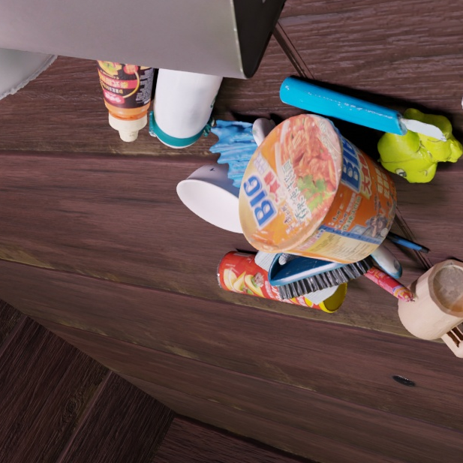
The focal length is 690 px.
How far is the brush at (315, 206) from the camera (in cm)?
85.9
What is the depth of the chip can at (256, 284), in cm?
111.0
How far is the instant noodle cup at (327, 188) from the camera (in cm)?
73.6
